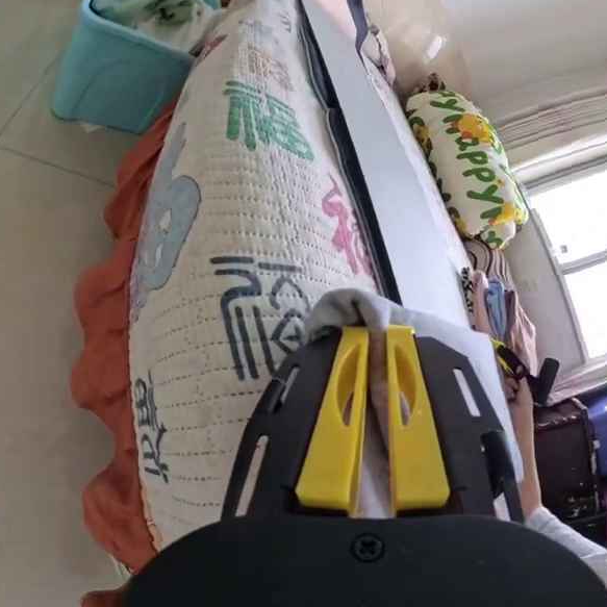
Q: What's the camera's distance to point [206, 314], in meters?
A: I'd say 0.168 m.
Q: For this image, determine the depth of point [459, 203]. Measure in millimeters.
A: Looks like 1413 mm.
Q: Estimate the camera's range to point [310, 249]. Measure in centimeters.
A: Roughly 21.9 cm from the viewpoint.
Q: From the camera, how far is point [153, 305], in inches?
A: Somewhere near 7.6 in.
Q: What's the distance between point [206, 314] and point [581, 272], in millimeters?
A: Somewhere around 2429 mm.
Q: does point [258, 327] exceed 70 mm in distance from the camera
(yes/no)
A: yes
